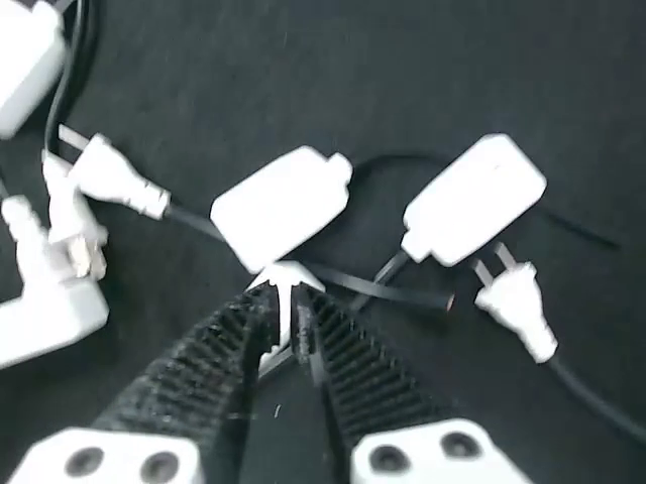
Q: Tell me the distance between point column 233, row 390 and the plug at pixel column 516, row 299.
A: about 14.0 centimetres
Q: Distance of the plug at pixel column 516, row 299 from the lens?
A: about 19.0 centimetres
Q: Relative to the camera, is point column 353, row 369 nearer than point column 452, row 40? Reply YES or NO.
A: YES
